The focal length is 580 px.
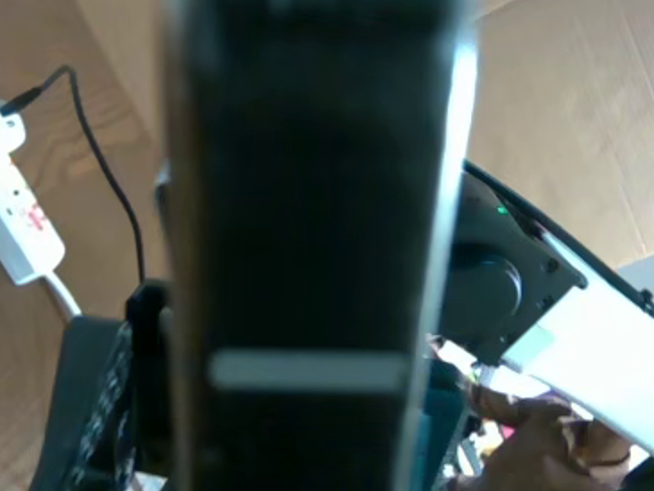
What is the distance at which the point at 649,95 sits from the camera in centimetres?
80.1

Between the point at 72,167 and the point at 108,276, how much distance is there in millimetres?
131

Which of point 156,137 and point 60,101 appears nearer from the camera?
point 60,101

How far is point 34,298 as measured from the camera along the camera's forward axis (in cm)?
48.6

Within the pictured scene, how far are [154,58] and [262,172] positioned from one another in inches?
34.03

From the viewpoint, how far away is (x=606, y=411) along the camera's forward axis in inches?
11.77

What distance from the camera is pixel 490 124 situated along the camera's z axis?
832mm

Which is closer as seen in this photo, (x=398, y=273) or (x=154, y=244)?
(x=398, y=273)

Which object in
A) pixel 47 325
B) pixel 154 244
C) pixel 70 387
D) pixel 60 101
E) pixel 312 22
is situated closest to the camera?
pixel 312 22

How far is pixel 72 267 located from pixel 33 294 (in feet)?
0.237

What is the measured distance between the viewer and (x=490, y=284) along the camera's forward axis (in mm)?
246

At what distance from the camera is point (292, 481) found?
6.4cm

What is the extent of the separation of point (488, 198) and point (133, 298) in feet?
0.491

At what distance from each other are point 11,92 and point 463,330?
534 mm

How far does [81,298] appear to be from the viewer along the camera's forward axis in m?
0.551

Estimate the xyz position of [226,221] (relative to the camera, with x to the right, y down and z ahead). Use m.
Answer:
(-0.009, -0.002, 0.050)

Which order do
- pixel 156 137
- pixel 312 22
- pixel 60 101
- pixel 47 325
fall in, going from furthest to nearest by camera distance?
pixel 156 137 > pixel 60 101 > pixel 47 325 > pixel 312 22

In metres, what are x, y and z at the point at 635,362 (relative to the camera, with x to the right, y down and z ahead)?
(0.145, 0.055, 0.288)

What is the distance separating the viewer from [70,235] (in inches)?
22.50

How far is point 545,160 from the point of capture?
0.841 m

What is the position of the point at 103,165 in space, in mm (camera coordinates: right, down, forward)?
(-274, -97, 688)

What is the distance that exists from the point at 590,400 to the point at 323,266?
0.930ft

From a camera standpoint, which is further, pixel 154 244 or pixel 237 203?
pixel 154 244
